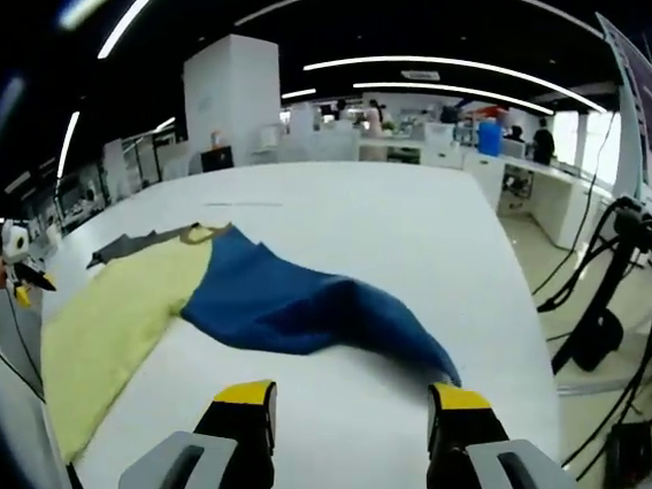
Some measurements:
How much is the distance from pixel (516, 357) to the blue sleeve seen at (311, 312)? (in m) Reply in plain English.
Answer: The segment joining pixel (516, 357) and the blue sleeve seen at (311, 312) has a length of 0.179 m.
Estimate how far from the lens pixel (421, 74) is. (in m) Reply in plain English.
Answer: The scene depth at pixel (421, 74) is 4.548 m.
please estimate depth for the blue sleeve seen at (311, 312)
(in m) Reply in plain English.
Answer: The camera is separated from the blue sleeve seen at (311, 312) by 0.190 m.
